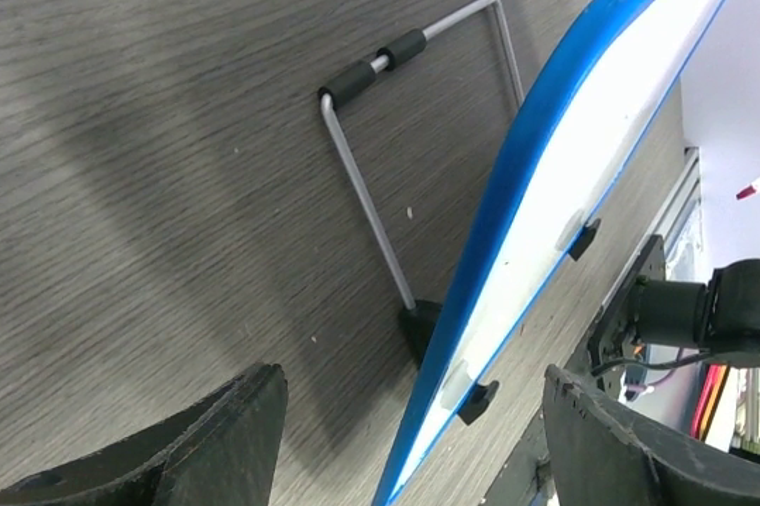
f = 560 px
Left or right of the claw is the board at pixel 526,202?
Right
